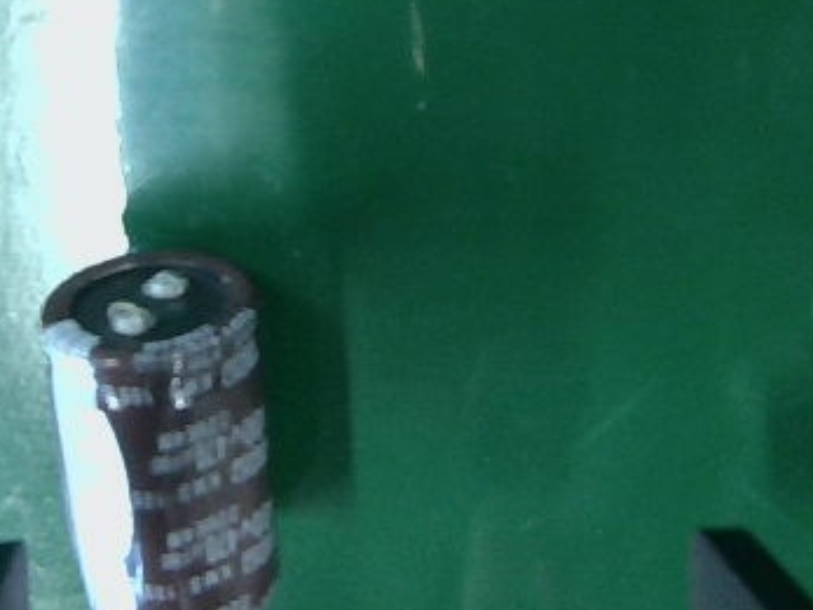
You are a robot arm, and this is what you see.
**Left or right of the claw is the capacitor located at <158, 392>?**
left

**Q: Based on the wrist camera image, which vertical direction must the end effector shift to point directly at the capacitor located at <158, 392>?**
up

